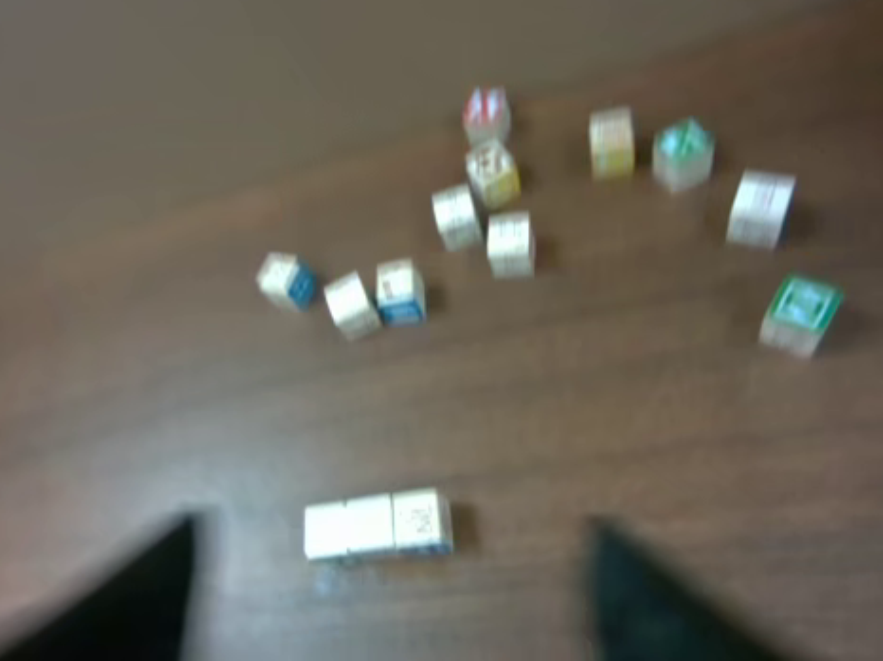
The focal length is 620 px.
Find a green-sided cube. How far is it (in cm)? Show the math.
Location: (806, 302)
Endpoints: (784, 347), (816, 282)
Size in the image = √((816 − 784)² + (347 − 282)²) = 72 px
Actual size ≈ 4.1 cm
Distance = focal length × actual size ÷ size in the image = 620 × 4.1 ÷ 72 = 35.3 cm
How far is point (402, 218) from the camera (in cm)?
53.4
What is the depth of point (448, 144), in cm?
55.9
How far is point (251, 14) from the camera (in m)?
0.473
